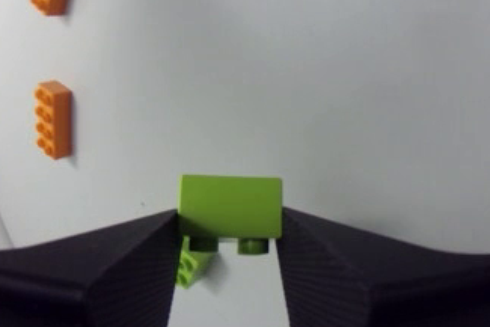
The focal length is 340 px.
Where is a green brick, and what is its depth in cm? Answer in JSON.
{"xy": [231, 205], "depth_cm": 10.3}
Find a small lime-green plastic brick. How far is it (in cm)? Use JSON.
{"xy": [193, 261], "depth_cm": 19.3}
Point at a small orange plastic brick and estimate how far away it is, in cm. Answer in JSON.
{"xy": [53, 95], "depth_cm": 25.3}
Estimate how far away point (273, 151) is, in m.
0.17
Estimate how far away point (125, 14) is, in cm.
20.6
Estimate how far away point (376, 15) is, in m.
0.12
